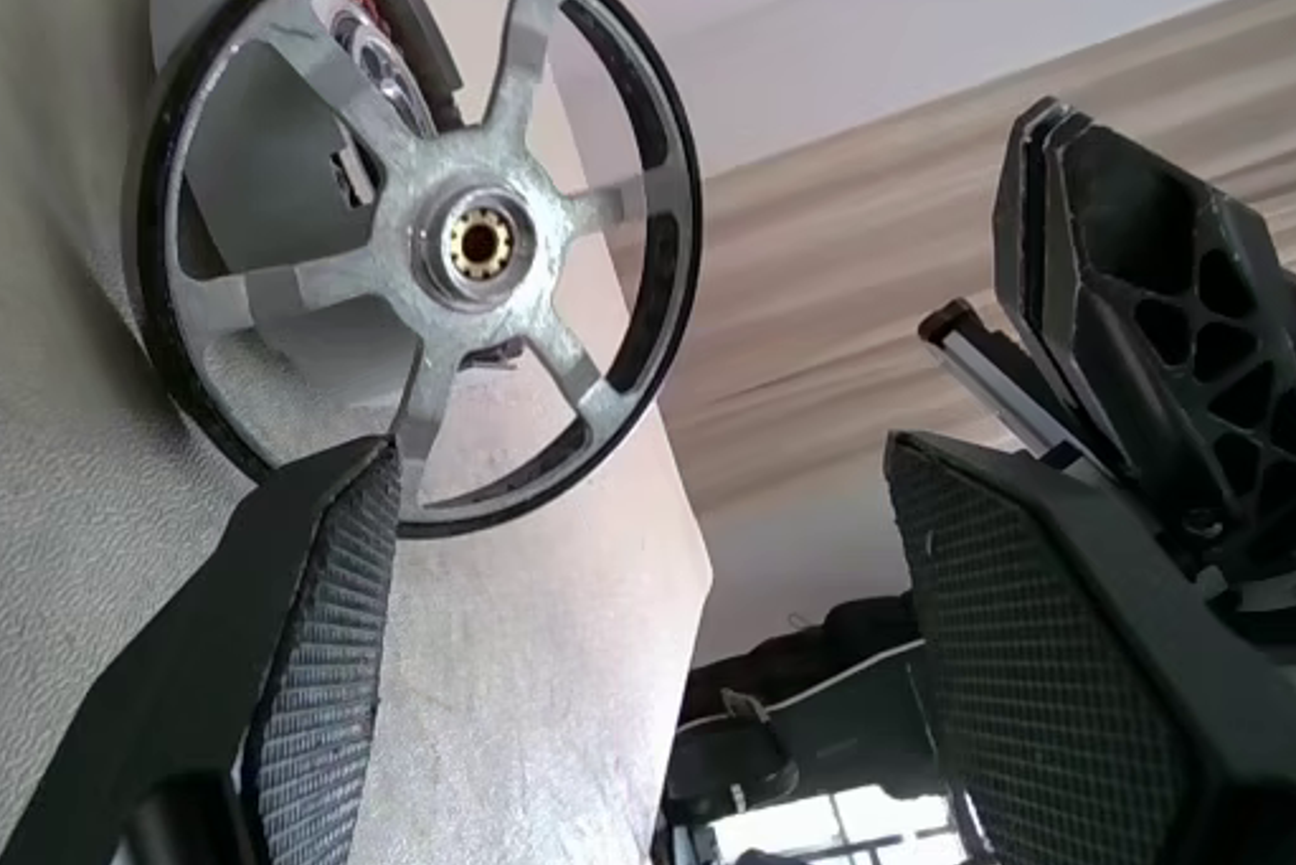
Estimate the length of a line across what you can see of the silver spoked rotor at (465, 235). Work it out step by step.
Actual size ≈ 8.5 cm
Endpoints: (156, 116), (684, 320)
Size in the image = √((684 - 156)² + (320 - 116)²) = 566 px
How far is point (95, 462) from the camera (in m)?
0.120
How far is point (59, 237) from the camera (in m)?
0.125
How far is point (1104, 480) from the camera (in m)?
0.162
